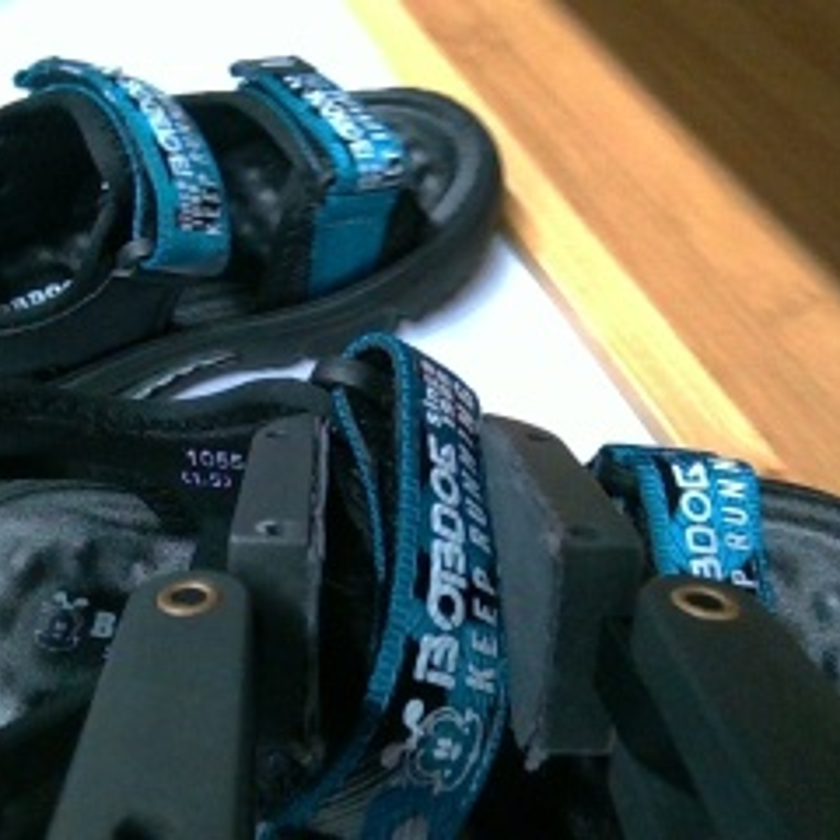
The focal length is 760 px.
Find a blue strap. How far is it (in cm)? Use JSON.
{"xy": [183, 225], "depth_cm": 15.6}
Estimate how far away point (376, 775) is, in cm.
8.4
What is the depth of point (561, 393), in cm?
21.2
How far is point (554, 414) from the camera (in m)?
0.209
